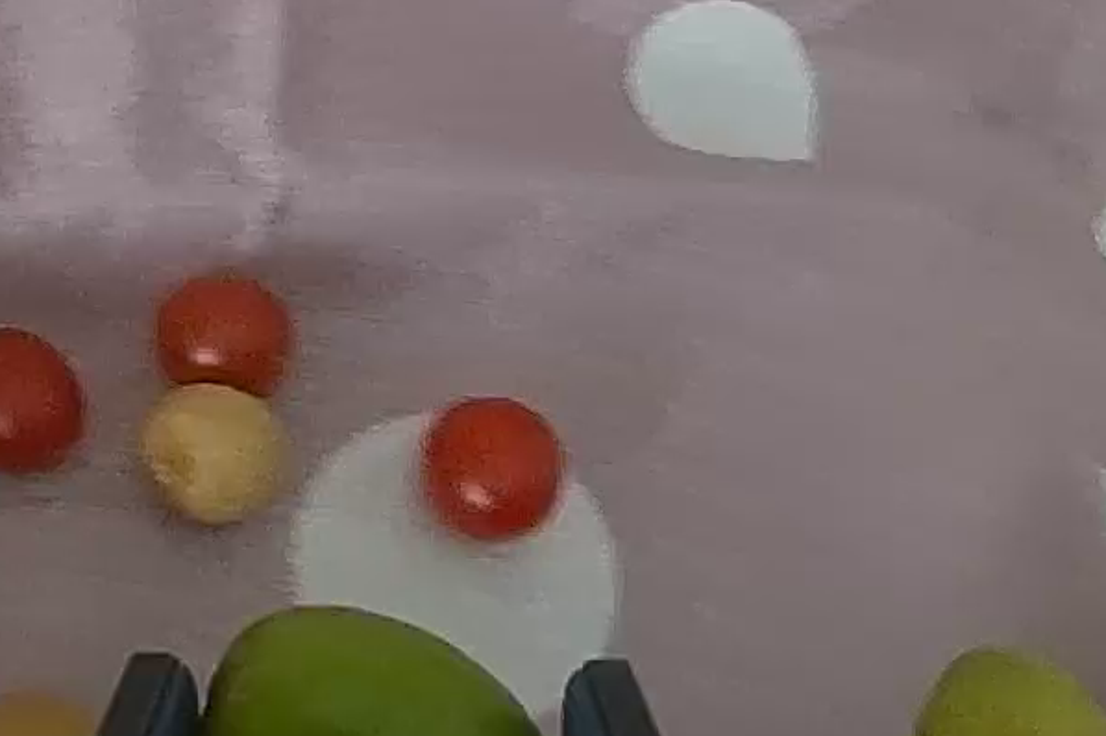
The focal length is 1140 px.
Query: Splitting the image down the middle, would the left piece hold less or more of the small tan fruit at (217, 453) than the right piece?
Result: more
Query: Would turning the camera to the left make the small tan fruit at (217, 453) drift toward the edge of the frame?
Result: no
